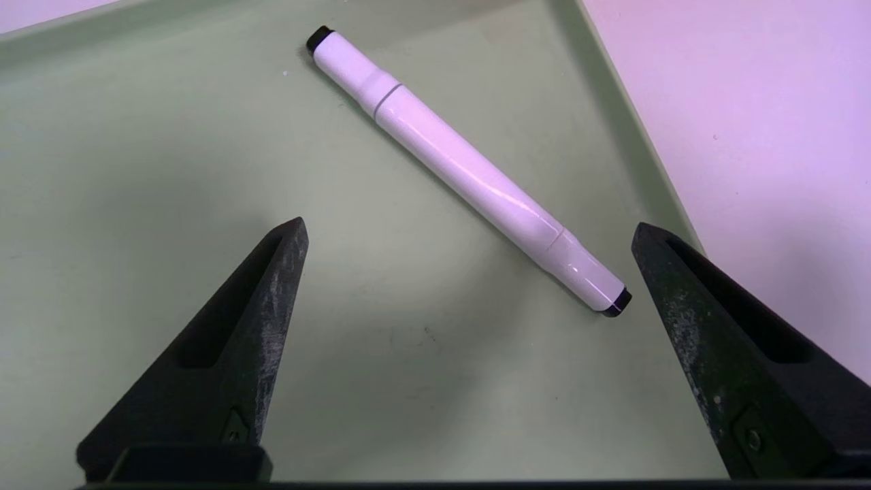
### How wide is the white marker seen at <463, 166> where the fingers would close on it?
1.6 centimetres

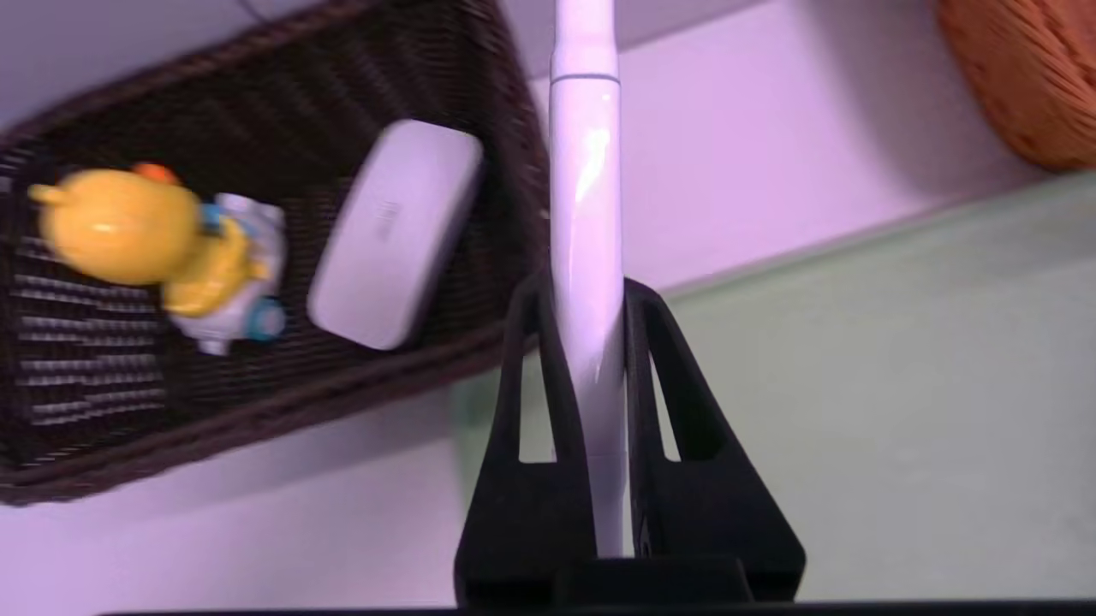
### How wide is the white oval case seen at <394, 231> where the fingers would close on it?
6.8 centimetres

